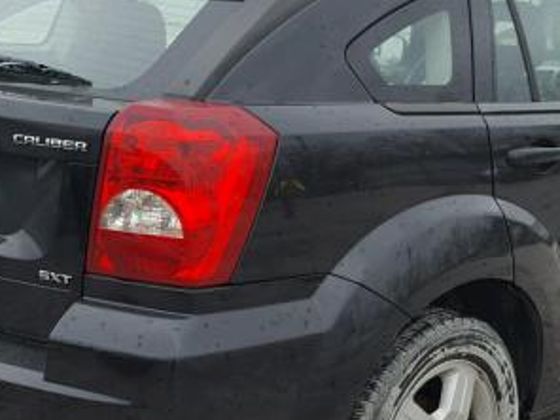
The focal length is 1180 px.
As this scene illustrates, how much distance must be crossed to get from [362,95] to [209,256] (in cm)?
59

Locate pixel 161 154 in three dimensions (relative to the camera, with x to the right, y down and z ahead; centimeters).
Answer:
(-24, -12, 245)

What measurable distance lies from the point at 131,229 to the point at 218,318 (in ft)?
0.86

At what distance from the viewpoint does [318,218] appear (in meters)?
2.61

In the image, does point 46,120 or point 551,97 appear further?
point 551,97

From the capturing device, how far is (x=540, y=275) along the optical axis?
125 inches

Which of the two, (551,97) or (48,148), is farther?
(551,97)

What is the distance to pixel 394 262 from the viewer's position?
273cm

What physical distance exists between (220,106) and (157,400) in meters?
0.63

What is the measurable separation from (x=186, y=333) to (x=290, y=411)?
32 cm

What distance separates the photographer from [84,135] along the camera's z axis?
253cm

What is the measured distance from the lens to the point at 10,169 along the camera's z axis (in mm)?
2659

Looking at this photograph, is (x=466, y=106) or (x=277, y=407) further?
(x=466, y=106)

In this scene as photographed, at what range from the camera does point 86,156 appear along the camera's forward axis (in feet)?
8.27

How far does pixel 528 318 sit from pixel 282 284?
101 cm

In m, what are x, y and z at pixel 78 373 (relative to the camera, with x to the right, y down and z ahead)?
(-0.43, 0.35, 2.49)

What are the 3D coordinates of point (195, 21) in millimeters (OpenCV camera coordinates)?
(-193, -430, 2724)

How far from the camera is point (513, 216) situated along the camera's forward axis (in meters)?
3.07

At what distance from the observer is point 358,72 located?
2795mm

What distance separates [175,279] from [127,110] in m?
0.38

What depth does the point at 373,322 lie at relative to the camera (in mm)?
2686
